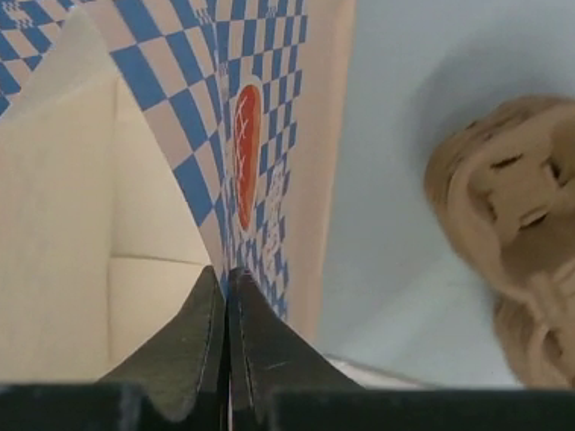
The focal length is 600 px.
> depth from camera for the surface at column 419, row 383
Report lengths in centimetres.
47.5 centimetres.
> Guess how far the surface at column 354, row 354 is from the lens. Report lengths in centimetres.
46.3 centimetres.
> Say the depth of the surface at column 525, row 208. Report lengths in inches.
15.2 inches.
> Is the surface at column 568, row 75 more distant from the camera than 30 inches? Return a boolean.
False
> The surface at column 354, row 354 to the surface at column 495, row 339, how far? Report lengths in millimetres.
109 millimetres.
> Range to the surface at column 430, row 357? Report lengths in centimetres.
47.0 centimetres.
